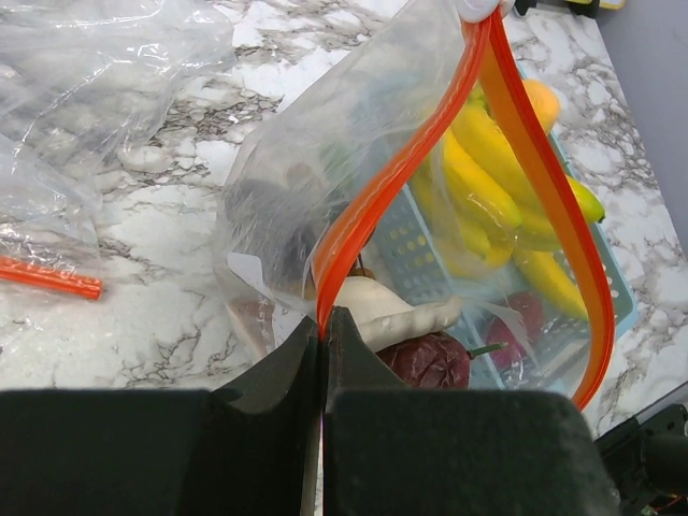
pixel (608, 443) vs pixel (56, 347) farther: pixel (608, 443)
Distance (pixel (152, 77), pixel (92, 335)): 21 cm
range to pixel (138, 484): 3 cm
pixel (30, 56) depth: 31 cm
